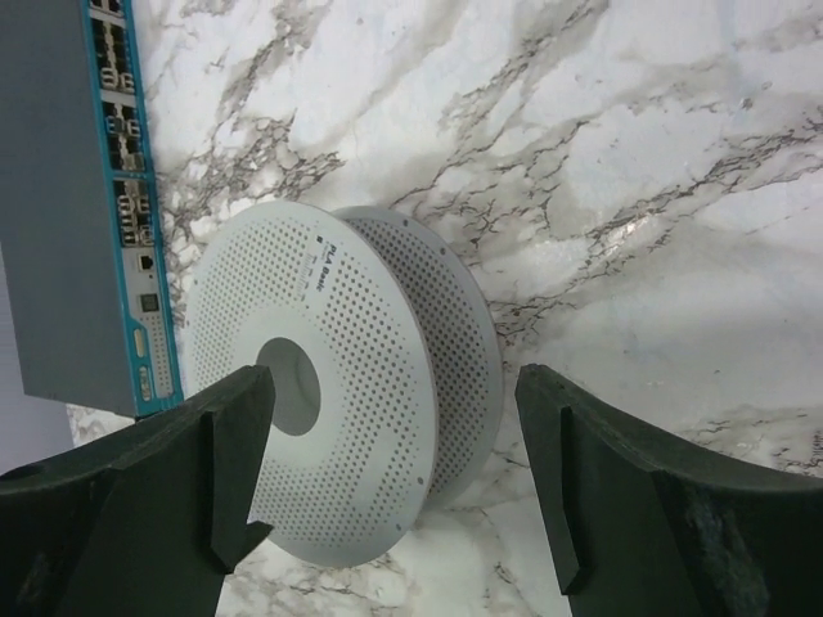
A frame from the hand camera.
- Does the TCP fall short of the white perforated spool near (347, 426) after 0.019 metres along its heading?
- yes
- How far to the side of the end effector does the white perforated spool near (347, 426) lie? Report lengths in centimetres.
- Taken left-right from the claw, the white perforated spool near (347, 426) is located 2.7 centimetres to the left.
